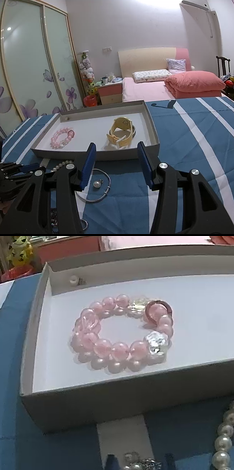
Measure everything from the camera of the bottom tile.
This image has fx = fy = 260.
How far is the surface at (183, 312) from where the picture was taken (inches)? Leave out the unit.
9.0
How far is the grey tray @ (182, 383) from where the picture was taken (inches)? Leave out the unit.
5.2
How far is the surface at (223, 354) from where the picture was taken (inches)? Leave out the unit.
7.1
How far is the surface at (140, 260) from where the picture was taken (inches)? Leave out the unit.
11.5
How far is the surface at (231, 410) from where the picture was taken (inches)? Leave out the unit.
5.3
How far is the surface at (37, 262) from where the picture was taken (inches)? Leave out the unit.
73.4
